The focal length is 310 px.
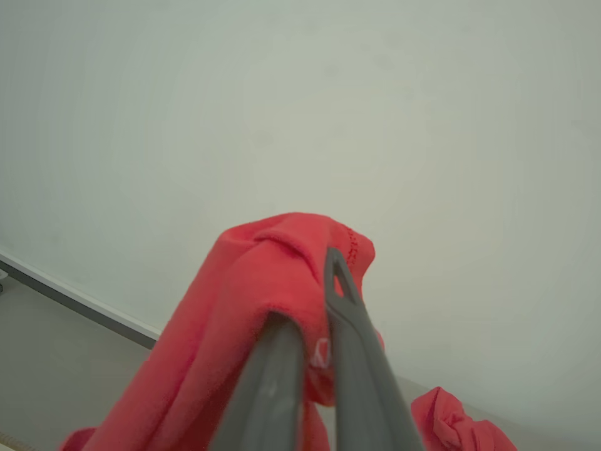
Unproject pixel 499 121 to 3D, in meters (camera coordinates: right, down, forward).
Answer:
(0.342, -0.180, 0.498)

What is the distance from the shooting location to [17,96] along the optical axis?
78.7cm

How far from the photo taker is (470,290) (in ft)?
1.854

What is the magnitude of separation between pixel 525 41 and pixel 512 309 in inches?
18.71

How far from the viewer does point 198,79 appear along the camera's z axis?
648mm

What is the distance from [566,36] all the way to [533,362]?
598 mm

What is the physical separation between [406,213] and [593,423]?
24.01 inches

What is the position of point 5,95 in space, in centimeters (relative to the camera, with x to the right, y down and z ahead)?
(-71.8, -31.7, 79.5)

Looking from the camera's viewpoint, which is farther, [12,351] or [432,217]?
[12,351]

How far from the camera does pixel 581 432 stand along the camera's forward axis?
0.539 metres

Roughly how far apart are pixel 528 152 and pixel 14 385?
110.5 centimetres

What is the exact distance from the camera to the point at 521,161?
0.498m

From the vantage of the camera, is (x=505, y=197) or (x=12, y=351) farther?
(x=12, y=351)

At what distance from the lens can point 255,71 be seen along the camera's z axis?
24.03 inches

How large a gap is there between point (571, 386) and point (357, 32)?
2.662 feet

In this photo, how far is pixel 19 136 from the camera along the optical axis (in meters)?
0.807

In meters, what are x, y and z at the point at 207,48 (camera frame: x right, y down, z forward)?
(-0.178, -0.342, 0.629)

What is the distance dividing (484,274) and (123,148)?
0.819m

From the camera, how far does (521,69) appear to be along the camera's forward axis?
0.474 meters

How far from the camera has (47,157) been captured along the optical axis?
0.796 meters

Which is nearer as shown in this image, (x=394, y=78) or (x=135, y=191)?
(x=394, y=78)
